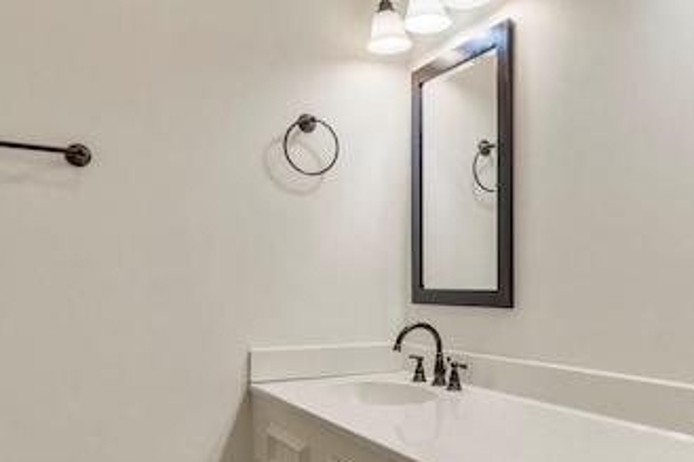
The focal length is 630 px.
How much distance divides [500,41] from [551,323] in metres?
0.84

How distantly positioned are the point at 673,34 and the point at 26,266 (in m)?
1.72

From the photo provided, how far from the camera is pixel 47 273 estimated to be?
1864 mm

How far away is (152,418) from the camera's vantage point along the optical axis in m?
1.93

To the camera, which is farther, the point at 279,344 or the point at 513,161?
the point at 279,344

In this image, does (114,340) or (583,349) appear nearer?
(583,349)

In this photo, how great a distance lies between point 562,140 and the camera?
157cm

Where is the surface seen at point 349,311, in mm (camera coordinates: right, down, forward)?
(18, 281, 2182)

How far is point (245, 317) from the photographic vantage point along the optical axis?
6.72 feet

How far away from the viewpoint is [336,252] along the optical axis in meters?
2.18

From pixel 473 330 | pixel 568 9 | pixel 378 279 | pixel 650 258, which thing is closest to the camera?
pixel 650 258

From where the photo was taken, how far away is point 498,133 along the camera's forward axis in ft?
5.88

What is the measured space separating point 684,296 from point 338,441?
82cm

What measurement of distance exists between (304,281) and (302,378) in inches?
12.6

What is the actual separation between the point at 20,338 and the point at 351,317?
94 cm

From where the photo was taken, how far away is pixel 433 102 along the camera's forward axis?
2174 mm

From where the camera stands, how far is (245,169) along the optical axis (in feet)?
6.85

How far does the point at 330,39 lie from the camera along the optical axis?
7.33 ft

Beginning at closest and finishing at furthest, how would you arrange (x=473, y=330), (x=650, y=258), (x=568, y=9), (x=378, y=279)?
1. (x=650, y=258)
2. (x=568, y=9)
3. (x=473, y=330)
4. (x=378, y=279)

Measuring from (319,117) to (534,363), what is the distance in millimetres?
1115

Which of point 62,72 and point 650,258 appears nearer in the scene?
point 650,258

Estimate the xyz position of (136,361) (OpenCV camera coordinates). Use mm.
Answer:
(-594, 386, 1928)

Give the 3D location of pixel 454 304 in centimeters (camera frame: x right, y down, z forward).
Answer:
(35, 24, 197)
